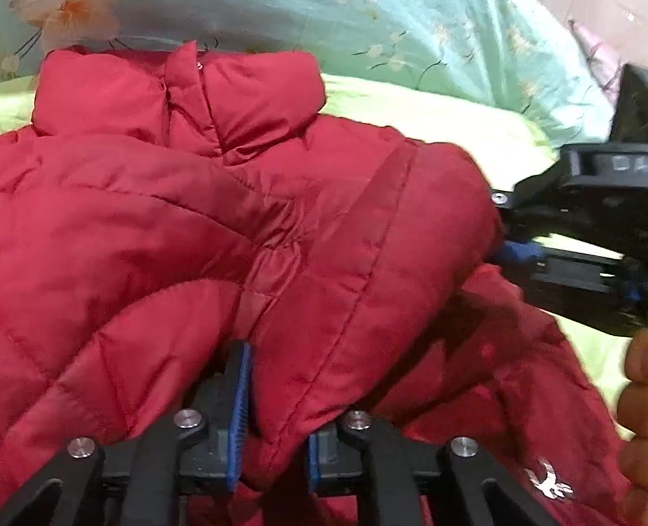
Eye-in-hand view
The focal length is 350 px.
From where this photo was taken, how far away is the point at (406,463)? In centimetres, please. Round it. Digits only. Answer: 7
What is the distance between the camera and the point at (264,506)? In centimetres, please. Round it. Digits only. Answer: 12
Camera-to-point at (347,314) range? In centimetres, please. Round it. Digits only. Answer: 9
